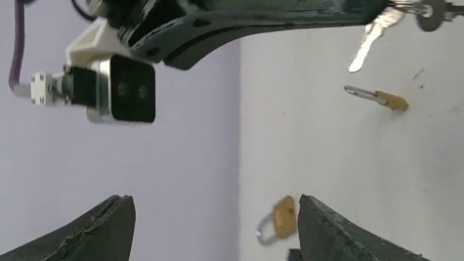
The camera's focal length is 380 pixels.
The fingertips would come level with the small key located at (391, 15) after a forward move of 61 mm.
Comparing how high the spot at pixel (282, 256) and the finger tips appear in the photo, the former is lower.
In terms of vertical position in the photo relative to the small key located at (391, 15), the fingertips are further down.
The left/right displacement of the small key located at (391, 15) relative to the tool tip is 70 mm right.
